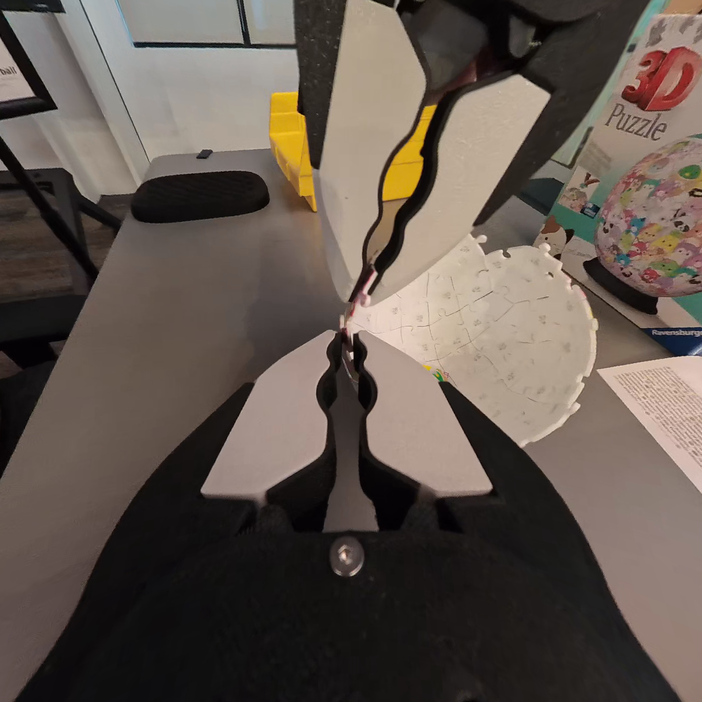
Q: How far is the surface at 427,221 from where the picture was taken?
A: about 10.9 centimetres
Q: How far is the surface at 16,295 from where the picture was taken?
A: about 138.6 centimetres
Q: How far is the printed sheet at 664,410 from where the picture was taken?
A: about 21.6 centimetres
